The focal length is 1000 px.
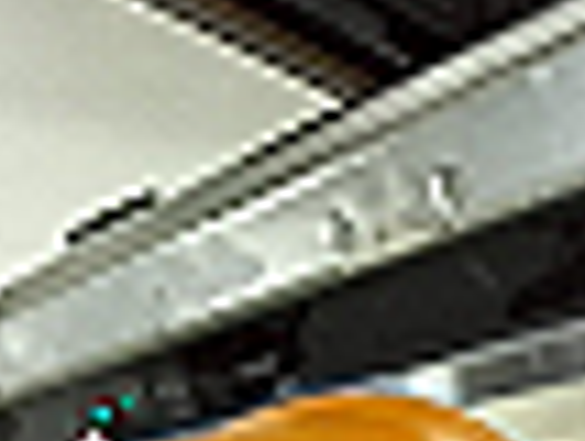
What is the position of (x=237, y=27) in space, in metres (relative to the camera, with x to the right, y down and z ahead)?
(-0.038, -0.143, 0.754)

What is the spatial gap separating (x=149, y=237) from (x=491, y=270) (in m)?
0.16

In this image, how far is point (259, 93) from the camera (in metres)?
0.80

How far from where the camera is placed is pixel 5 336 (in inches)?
18.26

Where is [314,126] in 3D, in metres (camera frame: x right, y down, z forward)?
(0.009, -0.033, 0.351)

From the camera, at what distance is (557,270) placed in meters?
0.27

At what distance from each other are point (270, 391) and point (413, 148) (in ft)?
0.33

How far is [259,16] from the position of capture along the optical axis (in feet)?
2.51

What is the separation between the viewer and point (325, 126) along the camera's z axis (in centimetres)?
34.4

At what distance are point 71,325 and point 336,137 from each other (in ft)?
0.52

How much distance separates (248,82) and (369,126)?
48.1cm

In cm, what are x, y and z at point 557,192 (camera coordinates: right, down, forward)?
(7.2, -0.8, 26.3)

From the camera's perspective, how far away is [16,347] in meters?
0.46

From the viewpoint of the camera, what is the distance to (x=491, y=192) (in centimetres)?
27.6

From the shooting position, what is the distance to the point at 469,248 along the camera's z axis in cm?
28.5

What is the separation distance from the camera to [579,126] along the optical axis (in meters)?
0.25
